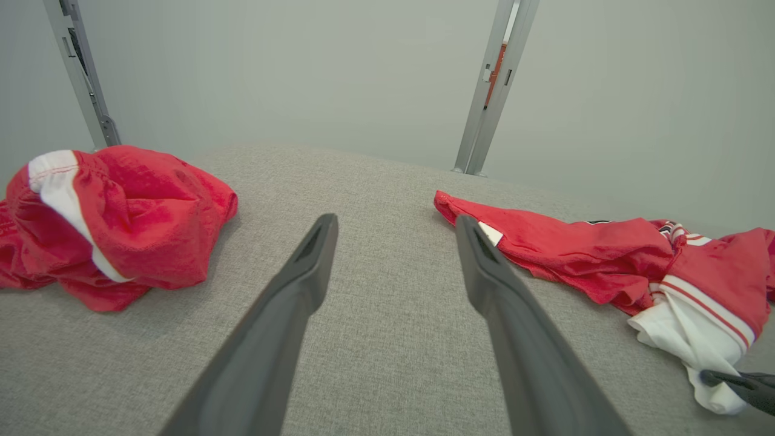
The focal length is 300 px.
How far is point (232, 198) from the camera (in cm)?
27.1
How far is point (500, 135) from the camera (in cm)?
75.1
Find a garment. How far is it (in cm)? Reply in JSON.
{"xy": [114, 214], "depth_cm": 17.3}
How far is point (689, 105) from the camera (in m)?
0.661
